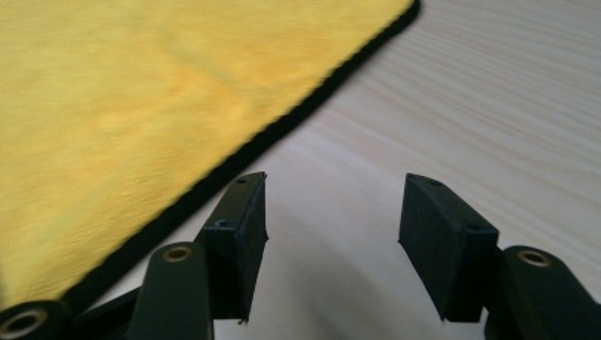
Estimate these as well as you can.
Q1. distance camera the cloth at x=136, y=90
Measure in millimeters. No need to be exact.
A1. 187 millimeters.

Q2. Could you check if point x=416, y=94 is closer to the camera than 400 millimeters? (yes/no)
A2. Yes.

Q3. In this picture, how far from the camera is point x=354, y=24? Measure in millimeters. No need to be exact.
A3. 218 millimeters.

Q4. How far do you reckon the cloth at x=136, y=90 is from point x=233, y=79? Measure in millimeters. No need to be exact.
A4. 56 millimeters.

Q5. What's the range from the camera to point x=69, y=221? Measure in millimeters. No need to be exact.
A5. 142 millimeters.

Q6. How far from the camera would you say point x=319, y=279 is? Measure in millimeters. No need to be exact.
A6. 126 millimeters.

